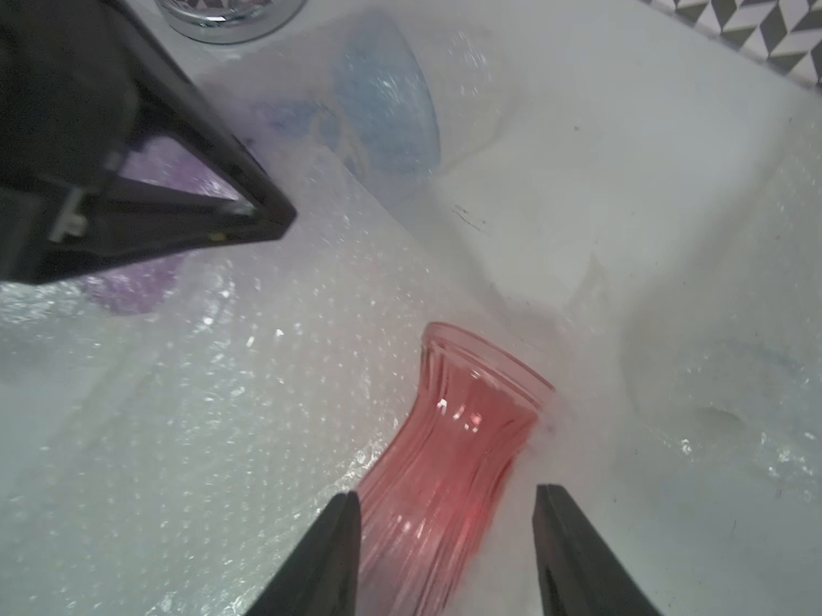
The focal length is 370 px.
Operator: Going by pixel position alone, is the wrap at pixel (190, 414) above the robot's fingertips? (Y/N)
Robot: Y
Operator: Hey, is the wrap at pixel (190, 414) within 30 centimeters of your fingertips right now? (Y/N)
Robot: Y
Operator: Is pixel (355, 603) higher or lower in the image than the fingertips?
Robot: lower
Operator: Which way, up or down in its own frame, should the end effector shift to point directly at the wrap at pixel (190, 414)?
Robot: down
